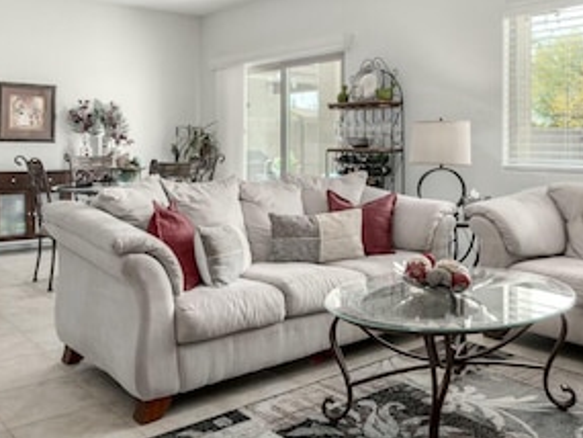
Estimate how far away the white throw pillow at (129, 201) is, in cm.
314.8
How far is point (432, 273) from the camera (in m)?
2.468
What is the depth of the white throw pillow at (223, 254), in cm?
298.6
